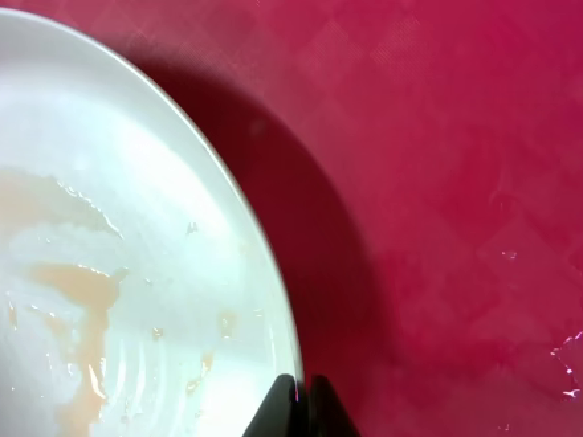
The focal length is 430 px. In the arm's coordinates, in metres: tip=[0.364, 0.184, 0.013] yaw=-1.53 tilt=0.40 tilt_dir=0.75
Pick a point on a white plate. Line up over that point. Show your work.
White plate: at (54, 172)
Where the gripper would land: (320, 362)
Gap right in the image ~ -0.079 m
Gap up in the image ~ 0.048 m
Image right, in the arm's axes = (cos(yaw), sin(yaw)) = (cos(-1.53), sin(-1.53)) = (0.041, -0.999)
Image up, in the arm's axes = (-sin(yaw), cos(yaw)) = (0.999, 0.041)
Move = gap right * image right + gap up * image up = -0.079 * (0.041, -0.999) + 0.048 * (0.999, 0.041) = (0.045, 0.081) m
New position = tip + move = (0.364, 0.184) + (0.045, 0.081) = (0.409, 0.265) m
Distance to move = sqrt(0.045**2 + 0.081**2) = 0.093 m
Lined up already (within 0.02 m)? 0.093 >= 0.02, so no
